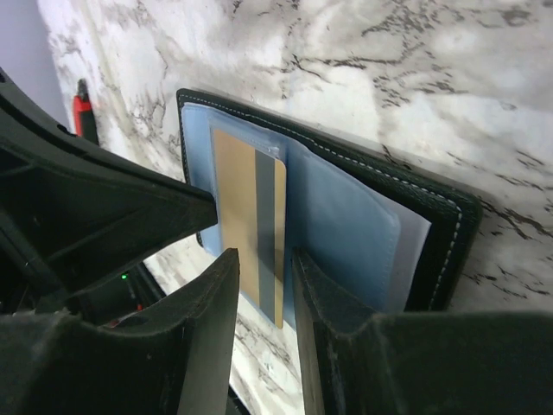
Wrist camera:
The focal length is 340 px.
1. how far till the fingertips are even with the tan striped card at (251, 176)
2.2 cm
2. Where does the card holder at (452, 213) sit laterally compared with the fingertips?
right by 5.1 cm
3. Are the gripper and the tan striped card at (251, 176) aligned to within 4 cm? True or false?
true
